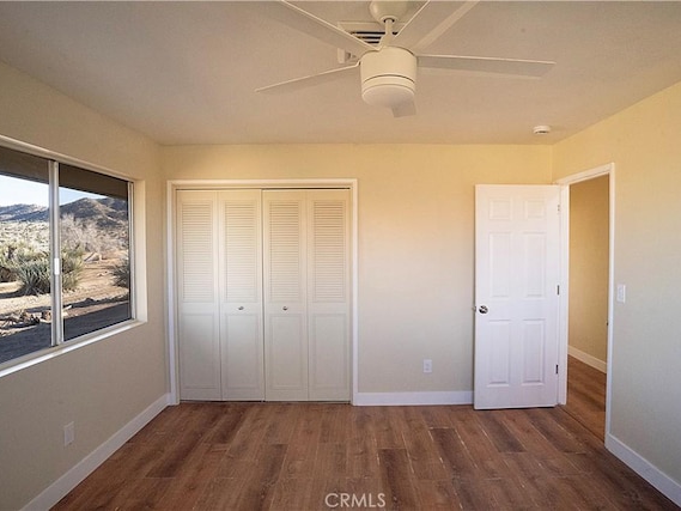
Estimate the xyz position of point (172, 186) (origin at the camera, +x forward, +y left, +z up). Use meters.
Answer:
(3.30, 1.55, 0.64)

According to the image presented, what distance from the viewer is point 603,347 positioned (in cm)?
379

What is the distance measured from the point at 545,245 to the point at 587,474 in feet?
5.71

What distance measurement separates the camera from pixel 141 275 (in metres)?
3.01

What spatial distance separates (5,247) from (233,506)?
1890 millimetres

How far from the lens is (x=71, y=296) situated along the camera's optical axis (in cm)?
237

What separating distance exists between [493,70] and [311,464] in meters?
2.47

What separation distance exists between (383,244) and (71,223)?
2.33 metres

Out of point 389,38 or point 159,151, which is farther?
point 159,151

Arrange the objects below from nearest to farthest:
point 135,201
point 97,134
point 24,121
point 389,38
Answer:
point 389,38 → point 24,121 → point 97,134 → point 135,201

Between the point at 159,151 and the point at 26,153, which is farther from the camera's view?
the point at 159,151

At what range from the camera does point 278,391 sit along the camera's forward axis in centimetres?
331

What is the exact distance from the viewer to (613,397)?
236 centimetres

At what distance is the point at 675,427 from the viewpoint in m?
1.90

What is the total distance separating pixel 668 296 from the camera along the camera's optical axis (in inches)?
76.7

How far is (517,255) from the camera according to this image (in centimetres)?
303

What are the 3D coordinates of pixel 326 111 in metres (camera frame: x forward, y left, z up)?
(2.41, 0.09, 0.99)

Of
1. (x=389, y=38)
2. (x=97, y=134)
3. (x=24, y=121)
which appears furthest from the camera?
(x=97, y=134)

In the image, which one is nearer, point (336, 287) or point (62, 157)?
point (62, 157)

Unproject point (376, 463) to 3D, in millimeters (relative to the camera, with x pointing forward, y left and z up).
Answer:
(2331, -246, -1406)

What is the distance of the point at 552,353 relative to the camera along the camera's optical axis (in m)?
3.06

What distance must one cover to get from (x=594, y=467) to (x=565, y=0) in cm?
268

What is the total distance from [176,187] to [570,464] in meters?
3.84
